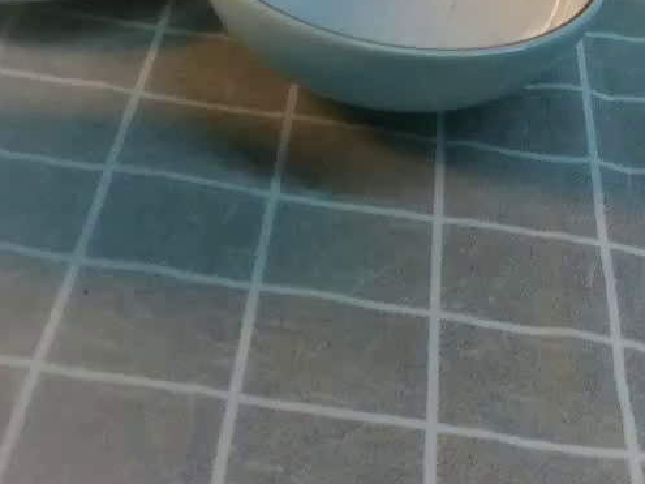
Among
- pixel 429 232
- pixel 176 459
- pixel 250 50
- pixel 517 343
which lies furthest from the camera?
pixel 250 50

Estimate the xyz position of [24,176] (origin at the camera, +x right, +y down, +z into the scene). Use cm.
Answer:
(-8.3, -1.8, 32.9)

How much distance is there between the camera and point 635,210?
0.35 m

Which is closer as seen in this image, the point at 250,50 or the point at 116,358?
the point at 116,358

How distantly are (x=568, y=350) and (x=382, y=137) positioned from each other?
9.4 cm

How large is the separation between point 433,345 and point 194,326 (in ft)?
0.20

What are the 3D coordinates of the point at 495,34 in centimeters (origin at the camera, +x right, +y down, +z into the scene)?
(5.7, -6.8, 39.1)

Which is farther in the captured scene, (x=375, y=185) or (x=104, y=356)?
(x=375, y=185)

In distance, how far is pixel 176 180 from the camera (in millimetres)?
336

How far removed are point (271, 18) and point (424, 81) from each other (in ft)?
0.15

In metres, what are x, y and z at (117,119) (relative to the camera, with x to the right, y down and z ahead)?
(-0.061, -0.037, 0.353)

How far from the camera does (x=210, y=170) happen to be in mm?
340

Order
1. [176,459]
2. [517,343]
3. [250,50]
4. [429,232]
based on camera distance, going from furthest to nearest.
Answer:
1. [250,50]
2. [429,232]
3. [517,343]
4. [176,459]

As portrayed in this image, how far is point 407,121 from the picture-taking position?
36.8 centimetres

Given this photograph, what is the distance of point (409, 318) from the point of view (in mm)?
306

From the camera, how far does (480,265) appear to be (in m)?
0.32

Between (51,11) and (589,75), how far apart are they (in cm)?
18.0

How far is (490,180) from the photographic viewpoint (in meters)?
0.35

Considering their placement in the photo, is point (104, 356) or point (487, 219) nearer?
point (104, 356)

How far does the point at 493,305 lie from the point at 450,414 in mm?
41

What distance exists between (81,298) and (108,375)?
0.03 meters

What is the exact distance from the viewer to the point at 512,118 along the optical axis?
0.38 meters

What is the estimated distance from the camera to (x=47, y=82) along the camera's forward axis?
362 mm
